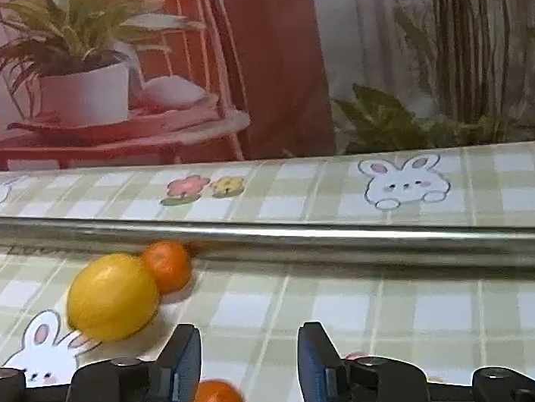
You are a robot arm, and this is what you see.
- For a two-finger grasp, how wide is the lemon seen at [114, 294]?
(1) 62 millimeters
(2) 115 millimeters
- 1
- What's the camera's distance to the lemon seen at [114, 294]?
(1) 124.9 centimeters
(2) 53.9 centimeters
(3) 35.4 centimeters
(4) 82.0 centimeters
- 3
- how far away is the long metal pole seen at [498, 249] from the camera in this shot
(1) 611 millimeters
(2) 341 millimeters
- 2
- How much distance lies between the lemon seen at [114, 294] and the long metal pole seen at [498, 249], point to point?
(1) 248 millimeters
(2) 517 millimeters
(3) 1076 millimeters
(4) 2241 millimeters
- 1
